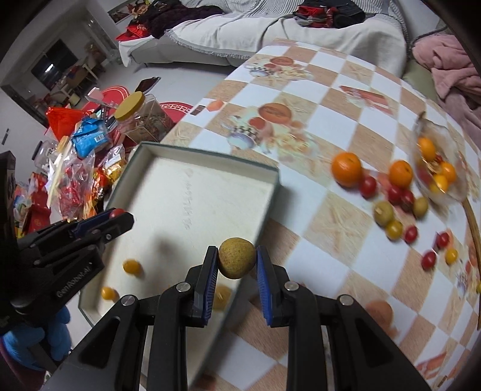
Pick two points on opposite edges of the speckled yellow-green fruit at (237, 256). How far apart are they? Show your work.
Physical span ≈ 2.6 cm
Edge pixels: (237, 237), (237, 279)
Apparent span = 279 - 237 = 42 px
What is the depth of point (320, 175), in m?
0.199
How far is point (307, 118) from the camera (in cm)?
22.9
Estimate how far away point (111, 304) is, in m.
0.201
